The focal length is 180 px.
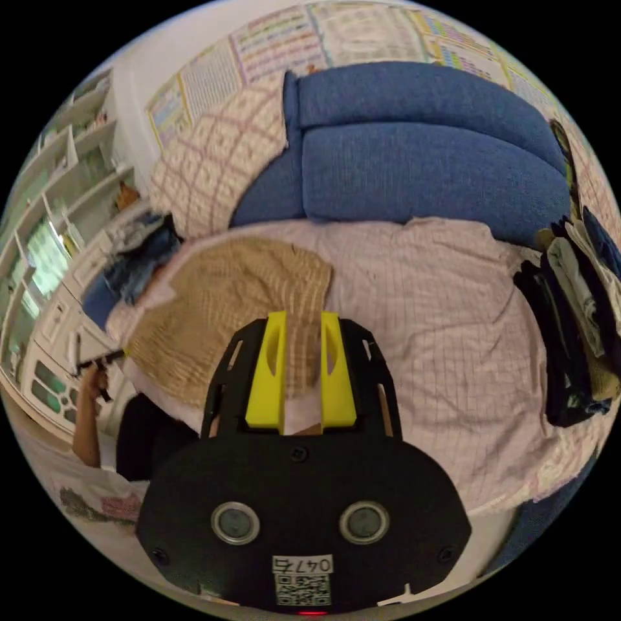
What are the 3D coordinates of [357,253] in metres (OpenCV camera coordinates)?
(0.105, -0.151, 0.414)

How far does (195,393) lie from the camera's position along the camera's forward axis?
0.281 m

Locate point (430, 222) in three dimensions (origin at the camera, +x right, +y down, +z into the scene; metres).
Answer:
(0.302, -0.243, 0.376)

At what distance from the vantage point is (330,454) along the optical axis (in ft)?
0.147

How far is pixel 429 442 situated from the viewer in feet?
0.559

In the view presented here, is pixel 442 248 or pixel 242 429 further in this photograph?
pixel 442 248

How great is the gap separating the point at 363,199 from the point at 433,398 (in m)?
0.473

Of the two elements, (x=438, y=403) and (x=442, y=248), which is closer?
(x=438, y=403)

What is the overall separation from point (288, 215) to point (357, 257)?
33.4 cm

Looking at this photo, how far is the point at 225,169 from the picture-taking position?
46.9 cm

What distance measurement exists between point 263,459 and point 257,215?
0.704m

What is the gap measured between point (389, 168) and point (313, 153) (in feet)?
0.724

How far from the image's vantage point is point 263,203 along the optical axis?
0.544 m

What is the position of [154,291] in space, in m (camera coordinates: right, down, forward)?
(-0.659, -0.103, 0.582)

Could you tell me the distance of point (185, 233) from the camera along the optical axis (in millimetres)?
713

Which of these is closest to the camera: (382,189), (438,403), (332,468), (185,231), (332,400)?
(332,468)

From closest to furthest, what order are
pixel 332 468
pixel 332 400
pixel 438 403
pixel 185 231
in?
pixel 332 468, pixel 332 400, pixel 438 403, pixel 185 231

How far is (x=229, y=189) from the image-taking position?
51.0 cm

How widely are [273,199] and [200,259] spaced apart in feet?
1.127

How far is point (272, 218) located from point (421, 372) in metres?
0.640

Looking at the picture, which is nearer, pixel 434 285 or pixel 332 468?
pixel 332 468

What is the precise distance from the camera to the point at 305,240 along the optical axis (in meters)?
0.497

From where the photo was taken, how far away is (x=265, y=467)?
1.60 inches
